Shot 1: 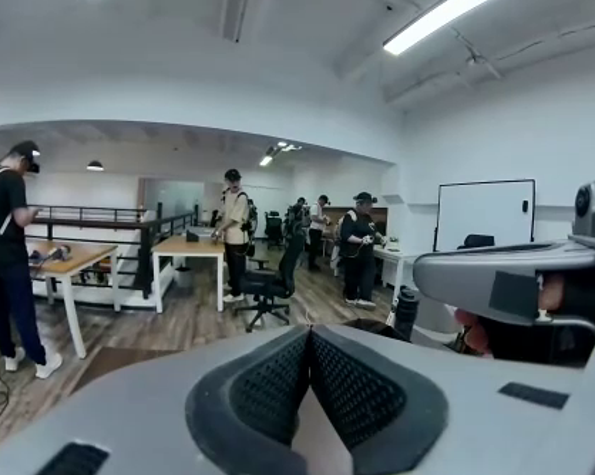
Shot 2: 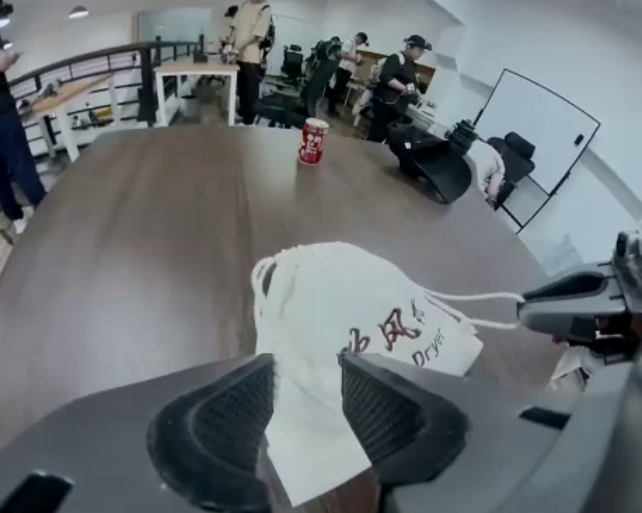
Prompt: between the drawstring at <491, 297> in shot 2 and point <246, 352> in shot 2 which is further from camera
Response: Farther: the drawstring at <491, 297> in shot 2

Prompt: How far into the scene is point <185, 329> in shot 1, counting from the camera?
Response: Roughly 2.0 m.

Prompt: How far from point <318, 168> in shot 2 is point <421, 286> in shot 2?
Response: Looks like 0.3 m.

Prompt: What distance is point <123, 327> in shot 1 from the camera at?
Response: About 1.7 m.

